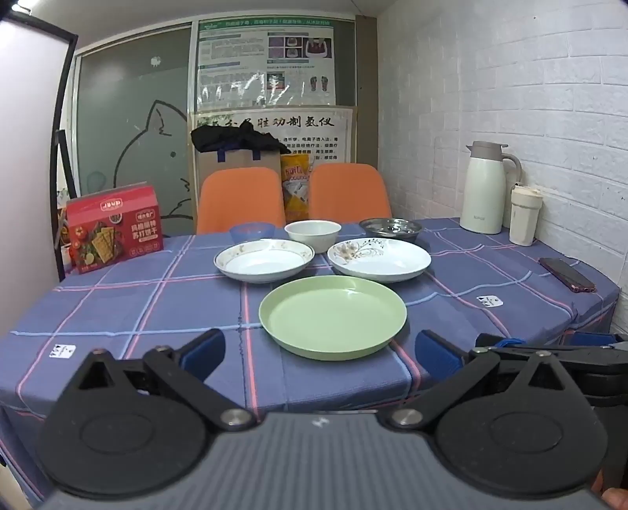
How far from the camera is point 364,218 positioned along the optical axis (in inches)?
48.02

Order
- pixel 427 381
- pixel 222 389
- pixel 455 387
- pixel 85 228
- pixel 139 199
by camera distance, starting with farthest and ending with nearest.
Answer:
pixel 139 199
pixel 85 228
pixel 427 381
pixel 222 389
pixel 455 387

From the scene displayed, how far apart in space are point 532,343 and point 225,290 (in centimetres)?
43.6

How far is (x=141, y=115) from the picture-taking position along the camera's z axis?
1269 mm

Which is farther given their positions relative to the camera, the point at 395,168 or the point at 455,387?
the point at 395,168

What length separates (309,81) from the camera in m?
1.382

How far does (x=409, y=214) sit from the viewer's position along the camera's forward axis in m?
1.328

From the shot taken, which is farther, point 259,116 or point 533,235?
point 259,116

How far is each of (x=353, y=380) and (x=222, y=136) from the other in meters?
1.329

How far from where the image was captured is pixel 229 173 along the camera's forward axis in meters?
1.084

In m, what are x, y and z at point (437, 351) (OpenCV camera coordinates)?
(0.049, 0.040, 0.117)

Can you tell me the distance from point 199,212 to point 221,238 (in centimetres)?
50.0

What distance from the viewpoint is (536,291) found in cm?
39.4

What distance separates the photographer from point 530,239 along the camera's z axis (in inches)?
23.70

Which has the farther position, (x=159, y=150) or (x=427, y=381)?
(x=159, y=150)

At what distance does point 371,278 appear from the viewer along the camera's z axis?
0.412 meters

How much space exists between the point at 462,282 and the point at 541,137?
0.500m

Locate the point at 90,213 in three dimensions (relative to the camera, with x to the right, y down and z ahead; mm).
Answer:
(-493, -99, 462)

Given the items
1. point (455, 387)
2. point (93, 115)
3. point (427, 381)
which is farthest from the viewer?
point (93, 115)

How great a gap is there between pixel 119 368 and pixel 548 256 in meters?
0.744

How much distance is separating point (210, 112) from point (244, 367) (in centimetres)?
150.1

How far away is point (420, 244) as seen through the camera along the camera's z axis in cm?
61.9

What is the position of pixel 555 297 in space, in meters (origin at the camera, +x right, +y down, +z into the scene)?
(0.377, 0.061, 0.366)
